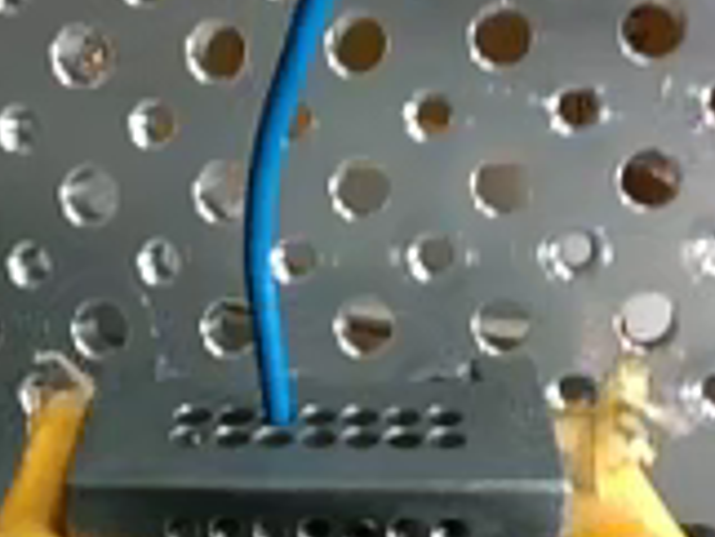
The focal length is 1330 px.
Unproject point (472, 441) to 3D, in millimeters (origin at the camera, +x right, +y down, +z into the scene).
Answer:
(11, 16, 120)

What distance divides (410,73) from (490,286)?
3.2cm

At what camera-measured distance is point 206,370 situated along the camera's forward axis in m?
0.198

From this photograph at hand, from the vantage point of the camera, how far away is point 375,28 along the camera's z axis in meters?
0.191

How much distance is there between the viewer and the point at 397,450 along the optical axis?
11.9 centimetres

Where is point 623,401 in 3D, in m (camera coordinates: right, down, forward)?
(0.028, 0.014, 0.142)

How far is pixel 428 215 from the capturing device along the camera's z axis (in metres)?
0.191

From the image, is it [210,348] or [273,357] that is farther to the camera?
[210,348]

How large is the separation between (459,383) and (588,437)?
0.052 feet

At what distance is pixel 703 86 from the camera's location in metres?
0.185

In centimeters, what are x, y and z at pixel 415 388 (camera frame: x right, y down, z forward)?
(0.6, 1.2, 12.9)

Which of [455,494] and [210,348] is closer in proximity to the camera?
[455,494]

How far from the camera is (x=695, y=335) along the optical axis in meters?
0.189

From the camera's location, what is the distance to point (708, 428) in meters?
0.190

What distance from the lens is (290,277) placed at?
0.195m

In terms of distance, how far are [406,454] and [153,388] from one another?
0.027 metres

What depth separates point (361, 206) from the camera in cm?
19.3

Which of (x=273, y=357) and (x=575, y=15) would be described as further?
(x=575, y=15)

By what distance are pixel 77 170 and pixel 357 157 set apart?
0.042 metres

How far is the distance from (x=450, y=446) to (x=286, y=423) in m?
0.015

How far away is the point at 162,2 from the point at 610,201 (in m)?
0.070
